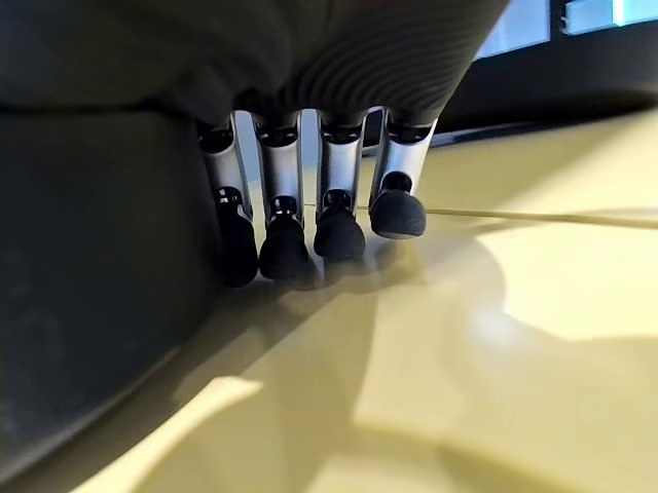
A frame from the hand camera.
Identify whichever of point <646, 274> and point <612, 220> lies farther from the camera.

point <612, 220>

Identify whichever of point <501, 285> and point <596, 130> lies farther from the camera.

point <596, 130>

Identify whichever of point <191, 148> and point <63, 198> lies farther from the camera.

point <191, 148>

What's the distance to point <140, 108> from the camera position?

60 millimetres

I need the actual distance from point <612, 220> to point <501, 285>, not the on-screen one.

48 millimetres

So how far is point <140, 108> from point <646, 274>?

120 millimetres

